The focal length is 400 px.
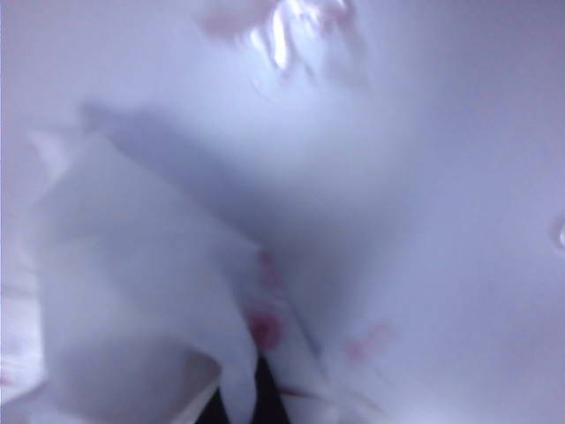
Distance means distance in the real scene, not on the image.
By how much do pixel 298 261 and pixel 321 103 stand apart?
0.127 ft

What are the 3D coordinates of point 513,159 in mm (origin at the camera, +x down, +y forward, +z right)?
(-12, 94, 52)

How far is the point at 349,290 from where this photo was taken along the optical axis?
0.331 feet

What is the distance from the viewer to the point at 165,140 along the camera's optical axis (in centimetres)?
9.4

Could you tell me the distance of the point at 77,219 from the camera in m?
0.102

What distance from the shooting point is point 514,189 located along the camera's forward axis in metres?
0.095

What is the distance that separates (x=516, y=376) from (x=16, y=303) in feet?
0.439

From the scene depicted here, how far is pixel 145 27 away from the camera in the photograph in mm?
88

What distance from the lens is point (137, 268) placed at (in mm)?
103

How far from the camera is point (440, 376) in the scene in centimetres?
10.4

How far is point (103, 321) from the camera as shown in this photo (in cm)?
10.6

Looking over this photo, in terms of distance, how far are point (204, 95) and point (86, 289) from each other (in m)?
0.059

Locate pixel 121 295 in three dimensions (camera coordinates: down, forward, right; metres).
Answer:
(0.022, 0.104, -0.043)

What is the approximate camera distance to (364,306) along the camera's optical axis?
0.102m

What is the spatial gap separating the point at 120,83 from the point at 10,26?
2.7 cm

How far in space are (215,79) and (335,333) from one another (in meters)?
0.069

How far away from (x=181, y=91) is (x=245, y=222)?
0.034 m

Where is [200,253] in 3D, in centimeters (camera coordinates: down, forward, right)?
(1.1, 10.2, -2.2)
